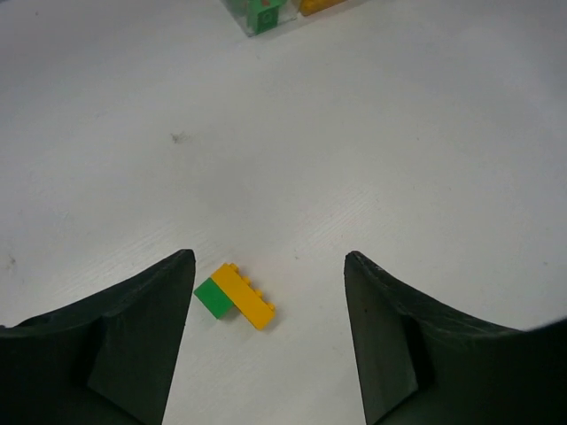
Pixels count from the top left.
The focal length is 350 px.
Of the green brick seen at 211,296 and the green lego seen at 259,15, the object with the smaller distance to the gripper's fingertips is the green brick.
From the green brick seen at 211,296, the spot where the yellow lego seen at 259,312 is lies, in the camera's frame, 4.1 cm right, 1.4 cm down and 0.0 cm back.
